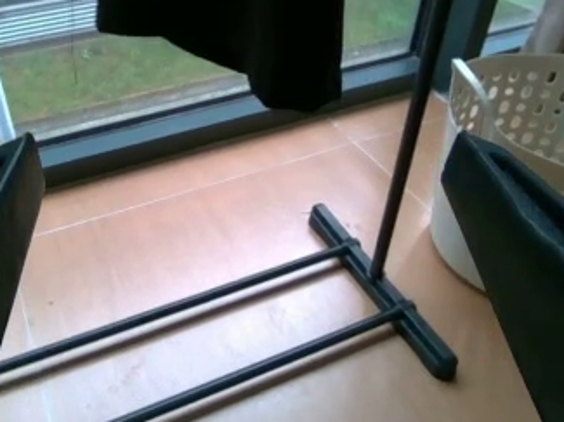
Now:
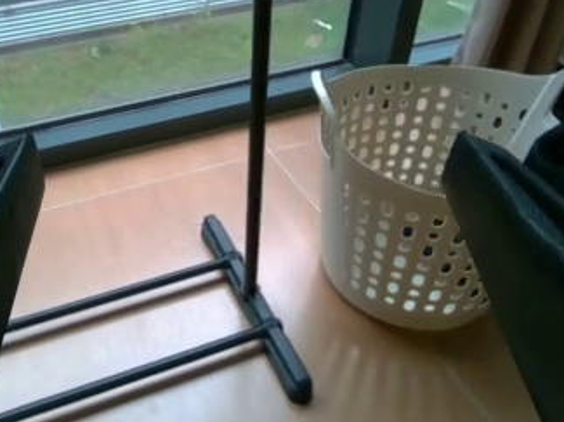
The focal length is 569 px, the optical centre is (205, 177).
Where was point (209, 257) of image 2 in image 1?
[323, 246]
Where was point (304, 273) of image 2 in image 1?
[421, 257]
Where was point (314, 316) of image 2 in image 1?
[442, 298]
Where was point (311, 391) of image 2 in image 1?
[456, 369]
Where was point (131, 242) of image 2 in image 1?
[241, 232]
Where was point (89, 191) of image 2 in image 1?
[187, 184]
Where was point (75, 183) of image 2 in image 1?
[171, 175]
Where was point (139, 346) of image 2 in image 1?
[276, 333]
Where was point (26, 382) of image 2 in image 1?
[174, 372]
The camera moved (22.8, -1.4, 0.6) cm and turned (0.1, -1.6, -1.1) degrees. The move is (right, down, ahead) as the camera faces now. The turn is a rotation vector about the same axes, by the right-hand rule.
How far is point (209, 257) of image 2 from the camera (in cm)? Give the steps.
Same point in image 1: (323, 246)
Lens distortion: small
Corrected for the turn = (323, 246) rotated by (-0.1, 1.6, 1.1) degrees = (338, 250)
Disparity in x = 338 − 209 = 129 px
Pixels from centre = 338 − 205 = 133 px
Depth = (focal length × move right − pixels from centre × move ahead) ÷ disparity = (569 × 22.8 − 133 × 0.6) ÷ 129 = (12973.2 − 79.8) ÷ 129 = 12893.4 ÷ 129 = 99.9 cm
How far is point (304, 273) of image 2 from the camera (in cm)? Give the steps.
Same point in image 1: (421, 257)
Lens distortion: small
Corrected for the turn = (421, 257) rotated by (-0.1, 1.6, 1.1) degrees = (438, 263)
Disparity in x = 438 − 304 = 134 px
Pixels from centre = 438 − 205 = 233 px
Depth = (focal length × move right − pixels from centre × move ahead) ÷ disparity = (569 × 22.8 − 233 × 0.6) ÷ 134 = (12973.2 − 139.8) ÷ 134 = 12833.4 ÷ 134 = 95.8 cm
